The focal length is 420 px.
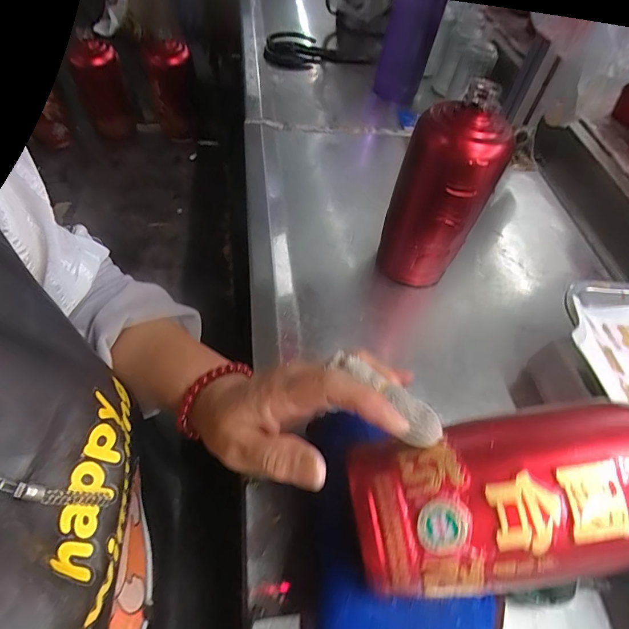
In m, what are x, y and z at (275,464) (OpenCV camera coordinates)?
(-0.020, 0.079, 0.222)

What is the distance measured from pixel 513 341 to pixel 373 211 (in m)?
0.236

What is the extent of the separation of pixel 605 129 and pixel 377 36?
44.4cm

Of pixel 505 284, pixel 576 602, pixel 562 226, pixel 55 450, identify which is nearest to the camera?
pixel 55 450

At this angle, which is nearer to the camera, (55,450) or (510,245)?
(55,450)

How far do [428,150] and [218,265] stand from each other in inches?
15.87

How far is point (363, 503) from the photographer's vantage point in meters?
0.211

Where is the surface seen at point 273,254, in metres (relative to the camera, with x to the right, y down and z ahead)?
(-0.044, -0.063, 0.446)

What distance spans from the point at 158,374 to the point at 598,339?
361 mm

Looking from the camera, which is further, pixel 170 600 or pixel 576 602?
pixel 170 600

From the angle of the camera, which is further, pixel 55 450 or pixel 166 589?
pixel 166 589

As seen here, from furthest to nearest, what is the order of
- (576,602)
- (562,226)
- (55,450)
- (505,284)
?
(562,226) > (505,284) > (576,602) > (55,450)

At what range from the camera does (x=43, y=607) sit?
0.521 feet

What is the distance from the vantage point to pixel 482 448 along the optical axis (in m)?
0.221

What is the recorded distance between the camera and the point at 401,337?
1.493ft

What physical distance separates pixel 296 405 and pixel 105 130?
0.840 metres

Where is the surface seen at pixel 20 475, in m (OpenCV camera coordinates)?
(-0.129, 0.071, 0.185)

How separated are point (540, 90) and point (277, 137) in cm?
35.7

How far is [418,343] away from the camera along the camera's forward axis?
1.492ft

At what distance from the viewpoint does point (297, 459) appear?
0.221 metres

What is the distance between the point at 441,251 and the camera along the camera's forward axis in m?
0.400

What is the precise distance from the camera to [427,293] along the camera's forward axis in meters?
0.451

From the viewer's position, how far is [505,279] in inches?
18.61
